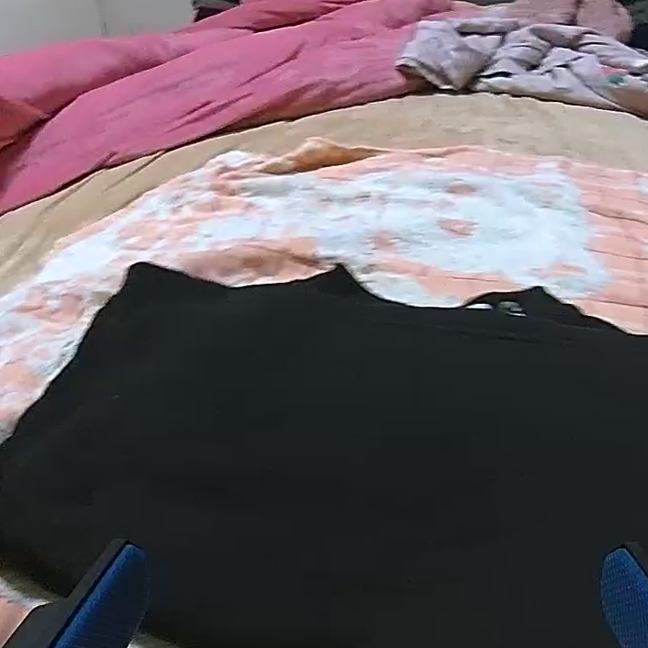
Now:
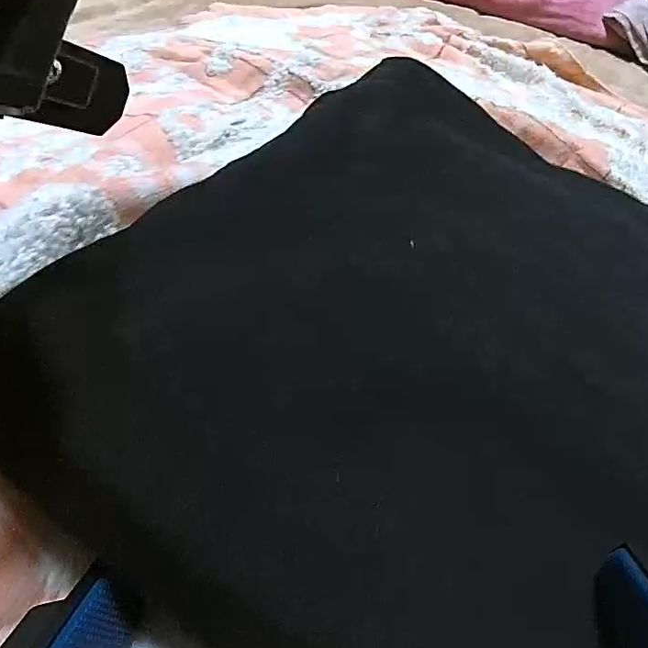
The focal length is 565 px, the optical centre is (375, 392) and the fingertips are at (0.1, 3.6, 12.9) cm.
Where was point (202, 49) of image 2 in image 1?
[43, 296]
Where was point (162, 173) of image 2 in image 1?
[28, 396]
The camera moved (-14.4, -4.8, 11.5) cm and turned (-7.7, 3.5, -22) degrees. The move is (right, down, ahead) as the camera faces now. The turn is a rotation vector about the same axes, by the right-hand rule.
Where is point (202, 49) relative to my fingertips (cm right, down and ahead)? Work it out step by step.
Same point in image 1: (43, 296)
Lens distortion: too large to triangulate
Depth by eye ≈ 24.9 cm
Right of the camera ≈ -9.2 cm
Down from the camera ≈ -18.2 cm
Offset = (right, down, depth) - fingertips = (-9.2, -18.2, 24.9) - (0.1, 3.6, 12.9) = (-9.3, -21.8, 12.0) cm
Between the fingers? no
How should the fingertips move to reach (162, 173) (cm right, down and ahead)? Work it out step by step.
Same point in image 1: (28, 396)
Lens distortion: too large to triangulate
Depth by eye ≈ 18.4 cm
Right of the camera ≈ -7.7 cm
Down from the camera ≈ -7.9 cm
Offset = (right, down, depth) - fingertips = (-7.7, -7.9, 18.4) - (0.1, 3.6, 12.9) = (-7.8, -11.5, 5.5) cm
Between the fingers? no
